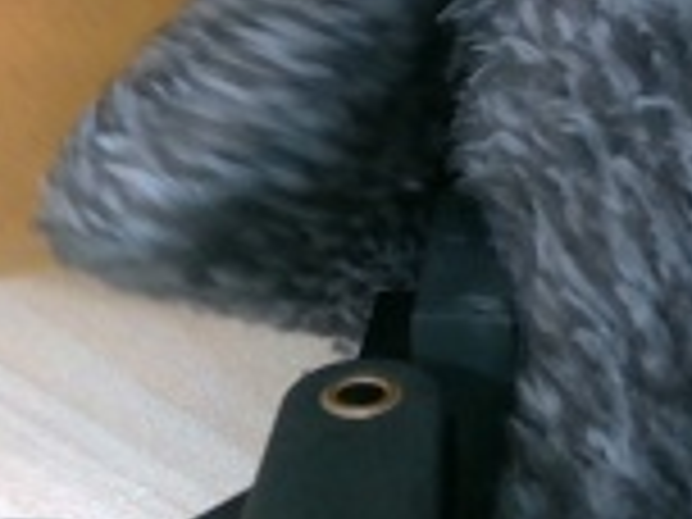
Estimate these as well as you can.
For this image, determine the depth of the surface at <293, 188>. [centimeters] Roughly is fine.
Roughly 9 centimeters from the viewpoint.
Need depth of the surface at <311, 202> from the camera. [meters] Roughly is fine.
Approximately 0.09 meters.
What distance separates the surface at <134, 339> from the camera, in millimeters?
Estimated at 150 millimeters.
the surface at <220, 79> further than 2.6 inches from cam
yes
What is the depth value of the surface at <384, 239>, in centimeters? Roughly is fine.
Roughly 10 centimeters from the viewpoint.
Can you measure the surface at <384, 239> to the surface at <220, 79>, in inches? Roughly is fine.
It comes to 1 inch.
